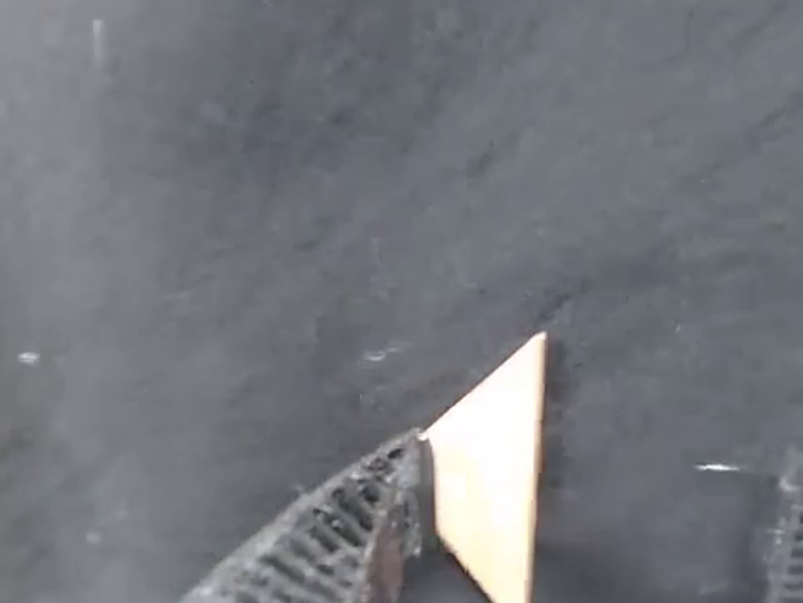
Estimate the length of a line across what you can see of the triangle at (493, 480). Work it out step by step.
True size: about 1.7 cm
Endpoints: (433, 477), (538, 483)
Apparent size = sqrt((538 - 433)^2 + (483 - 477)^2) = 105 px
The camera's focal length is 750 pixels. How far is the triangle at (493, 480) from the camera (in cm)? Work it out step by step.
Depth = focal length * true size / apparent size = 750 * 1.7 / 105 = 12.1 cm
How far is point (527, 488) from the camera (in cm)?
12.1
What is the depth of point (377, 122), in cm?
12.3
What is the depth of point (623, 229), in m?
0.120
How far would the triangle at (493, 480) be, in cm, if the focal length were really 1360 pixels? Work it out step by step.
Depth = focal length * true size / apparent size = 1360 * 1.7 / 105 = 22.0 cm
